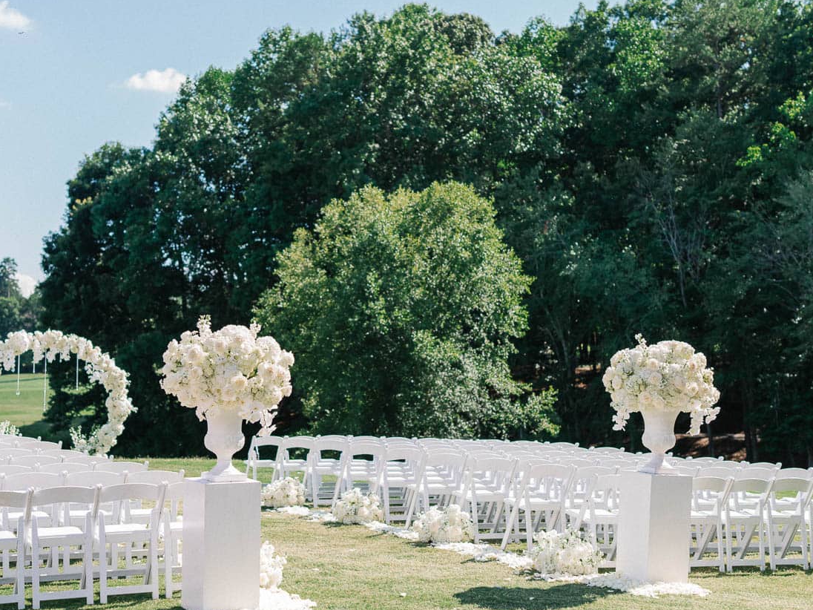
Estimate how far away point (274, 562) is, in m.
7.629
